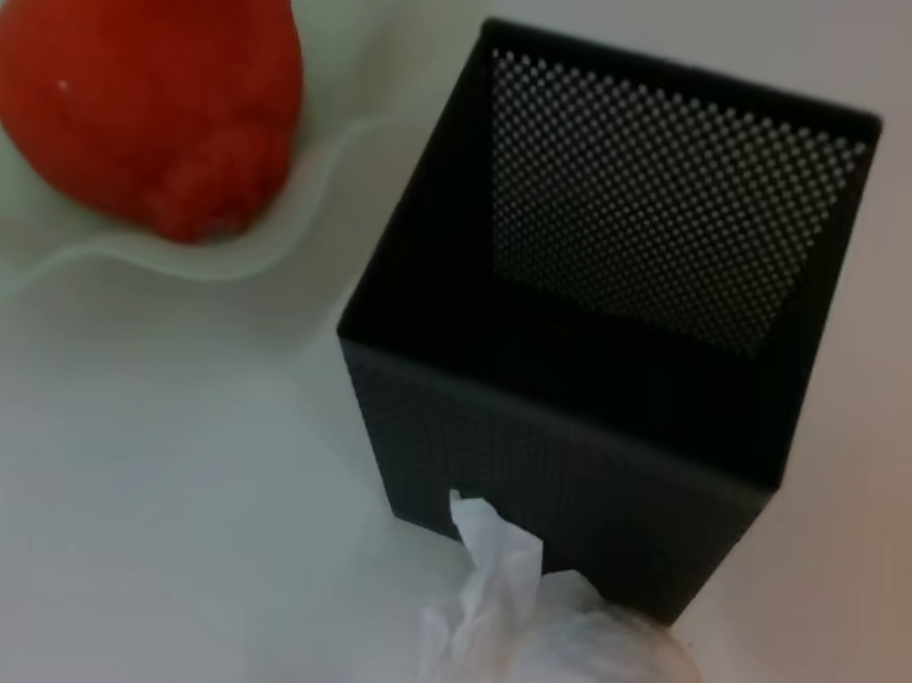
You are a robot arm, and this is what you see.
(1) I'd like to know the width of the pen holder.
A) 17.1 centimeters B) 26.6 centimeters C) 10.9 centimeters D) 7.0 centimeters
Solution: D
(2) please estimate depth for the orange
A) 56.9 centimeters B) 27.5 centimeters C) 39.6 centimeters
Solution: B
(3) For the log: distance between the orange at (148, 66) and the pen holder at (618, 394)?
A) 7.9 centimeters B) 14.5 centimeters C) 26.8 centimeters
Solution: B
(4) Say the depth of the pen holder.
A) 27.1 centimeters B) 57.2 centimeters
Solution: A
